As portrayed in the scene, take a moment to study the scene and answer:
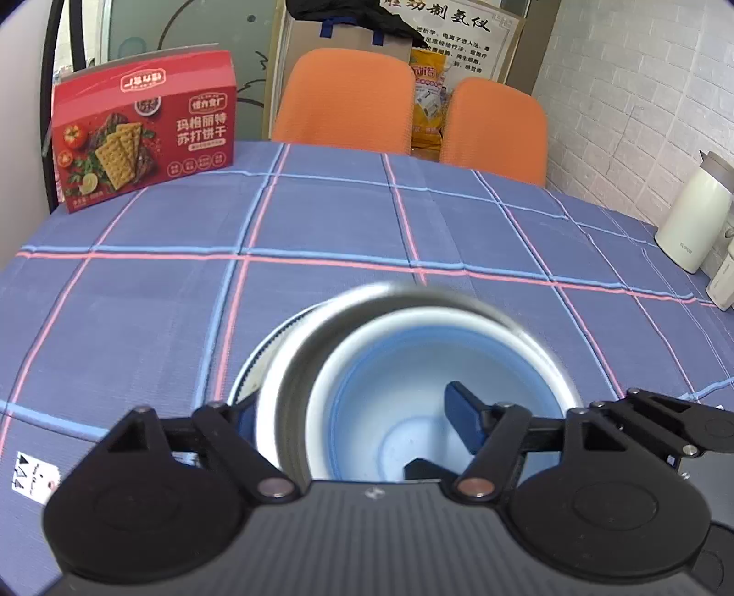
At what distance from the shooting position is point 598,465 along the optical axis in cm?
6.0

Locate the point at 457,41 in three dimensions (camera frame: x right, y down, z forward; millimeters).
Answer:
(312, -1044, 1026)

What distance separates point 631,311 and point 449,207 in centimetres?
25.8

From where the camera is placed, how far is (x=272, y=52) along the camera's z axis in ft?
3.273

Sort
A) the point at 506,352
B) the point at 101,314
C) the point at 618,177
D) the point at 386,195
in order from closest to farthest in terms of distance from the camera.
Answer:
the point at 506,352, the point at 101,314, the point at 386,195, the point at 618,177

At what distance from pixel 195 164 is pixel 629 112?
1.105 m

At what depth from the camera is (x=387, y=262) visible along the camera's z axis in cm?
29.3

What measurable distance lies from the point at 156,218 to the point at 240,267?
0.418ft

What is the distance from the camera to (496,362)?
14.6 cm

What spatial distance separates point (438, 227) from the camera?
355 millimetres

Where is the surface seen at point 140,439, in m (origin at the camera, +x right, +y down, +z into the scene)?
(-0.068, 0.039, 0.075)

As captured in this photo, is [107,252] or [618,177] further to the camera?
[618,177]

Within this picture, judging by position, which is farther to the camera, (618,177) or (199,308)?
(618,177)

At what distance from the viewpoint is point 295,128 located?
2.609ft

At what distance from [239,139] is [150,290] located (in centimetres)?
134.9

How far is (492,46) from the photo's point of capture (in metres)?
1.035

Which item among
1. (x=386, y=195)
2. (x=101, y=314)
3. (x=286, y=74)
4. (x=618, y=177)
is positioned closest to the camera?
(x=101, y=314)

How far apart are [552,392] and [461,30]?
1.430 m

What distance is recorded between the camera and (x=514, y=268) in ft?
1.080

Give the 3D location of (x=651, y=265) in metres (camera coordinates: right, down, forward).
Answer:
(0.468, -0.067, 0.446)

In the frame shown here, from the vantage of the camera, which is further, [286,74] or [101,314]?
[286,74]

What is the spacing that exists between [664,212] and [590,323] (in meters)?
0.680

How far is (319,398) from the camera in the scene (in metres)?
0.118
